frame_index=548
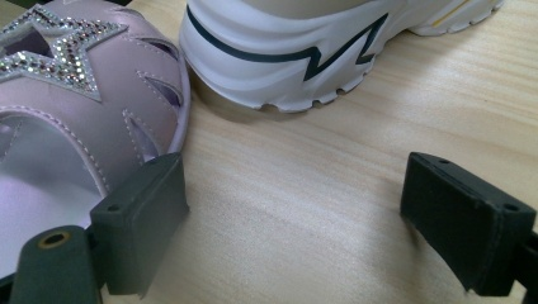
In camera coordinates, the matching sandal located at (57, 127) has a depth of 6.8 centimeters.
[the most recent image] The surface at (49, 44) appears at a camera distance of 8.2 centimeters.
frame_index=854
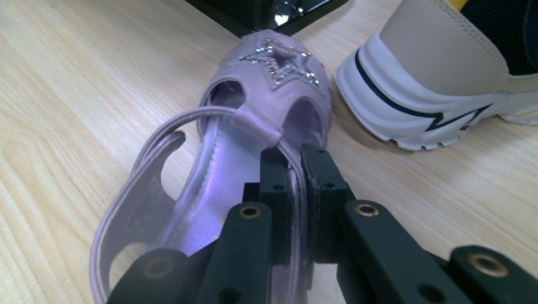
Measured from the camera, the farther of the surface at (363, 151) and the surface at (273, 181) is the surface at (363, 151).
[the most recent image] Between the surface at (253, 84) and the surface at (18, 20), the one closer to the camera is the surface at (253, 84).
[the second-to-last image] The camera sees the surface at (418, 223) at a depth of 8.3 centimeters.
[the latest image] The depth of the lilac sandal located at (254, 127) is 8.8 centimeters.
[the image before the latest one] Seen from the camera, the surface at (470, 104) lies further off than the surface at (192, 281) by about 3.1 centimeters.
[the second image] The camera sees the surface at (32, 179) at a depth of 14.1 centimeters.
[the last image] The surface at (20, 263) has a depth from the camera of 12.0 centimeters.
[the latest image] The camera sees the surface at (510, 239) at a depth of 14.3 centimeters.
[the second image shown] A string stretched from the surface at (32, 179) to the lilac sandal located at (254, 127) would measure 13.1 centimeters.
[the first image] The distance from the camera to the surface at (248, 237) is 9.7 centimeters.
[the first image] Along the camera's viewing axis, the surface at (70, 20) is 8.5 centimeters out.
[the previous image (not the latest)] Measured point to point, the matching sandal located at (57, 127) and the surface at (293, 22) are 7.5 centimeters apart.
